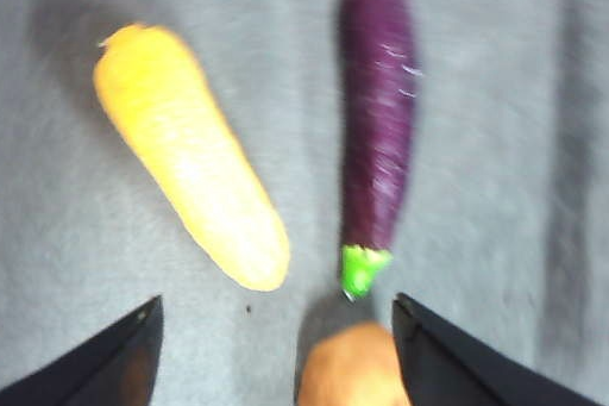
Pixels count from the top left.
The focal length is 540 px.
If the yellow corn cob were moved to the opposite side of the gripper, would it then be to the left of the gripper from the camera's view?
no
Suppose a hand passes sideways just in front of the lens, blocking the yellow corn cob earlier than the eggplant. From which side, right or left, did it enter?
left
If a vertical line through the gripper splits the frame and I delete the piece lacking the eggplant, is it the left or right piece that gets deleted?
left
